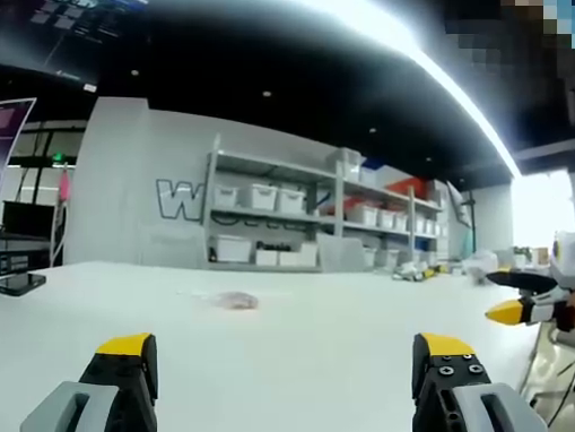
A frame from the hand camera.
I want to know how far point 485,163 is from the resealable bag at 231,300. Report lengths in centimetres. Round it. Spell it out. Six hundred nine centimetres
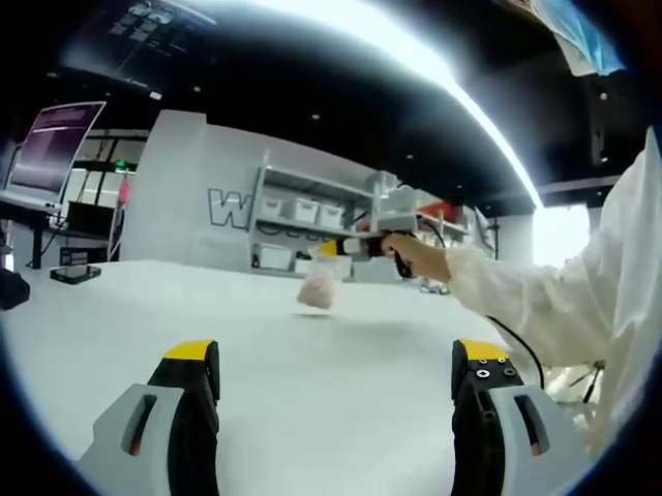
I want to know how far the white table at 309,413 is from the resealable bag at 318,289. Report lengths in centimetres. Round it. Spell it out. Twenty-nine centimetres
